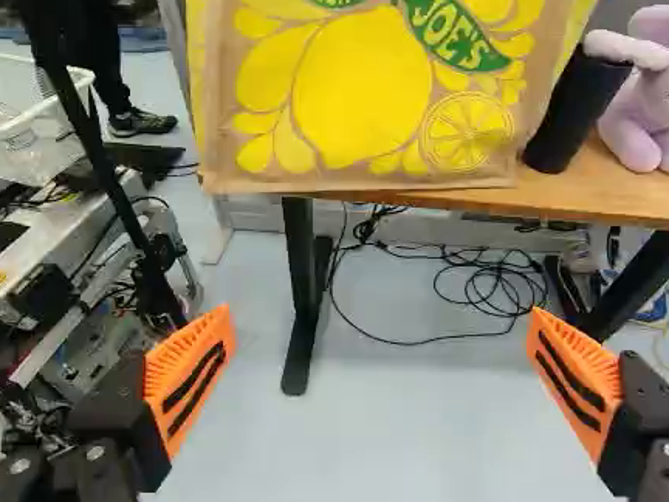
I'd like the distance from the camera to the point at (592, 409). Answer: 11.9 centimetres
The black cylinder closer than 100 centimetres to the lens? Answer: yes
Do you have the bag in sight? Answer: yes
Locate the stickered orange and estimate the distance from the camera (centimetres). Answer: stickered orange not found
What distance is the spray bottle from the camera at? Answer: not found
